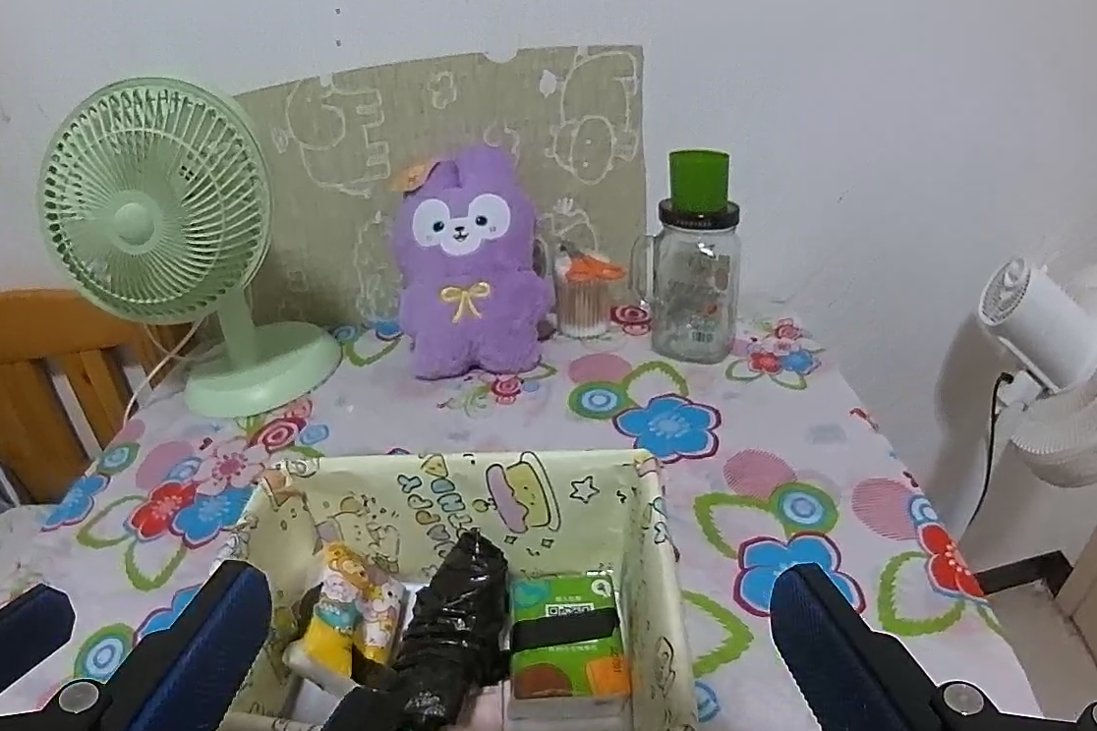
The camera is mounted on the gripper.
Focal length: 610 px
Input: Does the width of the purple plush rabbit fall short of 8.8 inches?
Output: yes
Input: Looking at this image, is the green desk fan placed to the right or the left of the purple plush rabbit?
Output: left
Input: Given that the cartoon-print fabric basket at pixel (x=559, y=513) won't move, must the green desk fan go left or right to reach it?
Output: right
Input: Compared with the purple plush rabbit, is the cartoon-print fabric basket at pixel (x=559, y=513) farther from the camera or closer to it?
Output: closer
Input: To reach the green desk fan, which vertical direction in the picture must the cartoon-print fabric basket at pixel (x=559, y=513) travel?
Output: up
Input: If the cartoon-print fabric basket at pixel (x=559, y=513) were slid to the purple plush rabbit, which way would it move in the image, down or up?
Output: up
